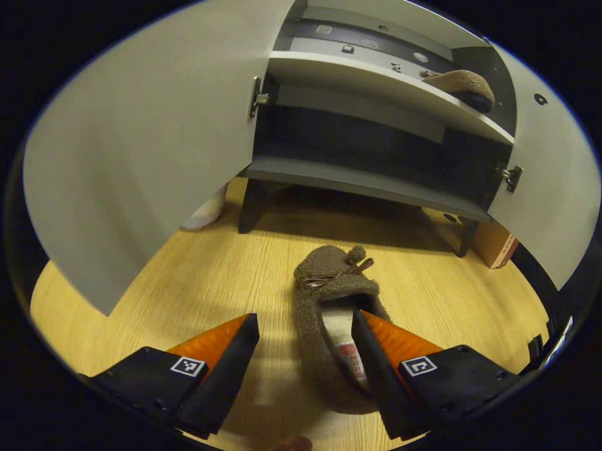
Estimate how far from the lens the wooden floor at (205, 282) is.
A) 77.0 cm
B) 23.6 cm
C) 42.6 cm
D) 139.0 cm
B) 23.6 cm

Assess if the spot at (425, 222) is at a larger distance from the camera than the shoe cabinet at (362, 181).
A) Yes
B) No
A) Yes

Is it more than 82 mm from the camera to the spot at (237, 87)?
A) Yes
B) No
A) Yes

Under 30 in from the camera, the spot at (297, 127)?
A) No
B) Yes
B) Yes

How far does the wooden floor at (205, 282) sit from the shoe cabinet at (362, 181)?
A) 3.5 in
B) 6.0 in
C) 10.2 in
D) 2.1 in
C) 10.2 in

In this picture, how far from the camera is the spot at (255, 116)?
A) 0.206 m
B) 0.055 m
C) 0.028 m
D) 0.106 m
A) 0.206 m

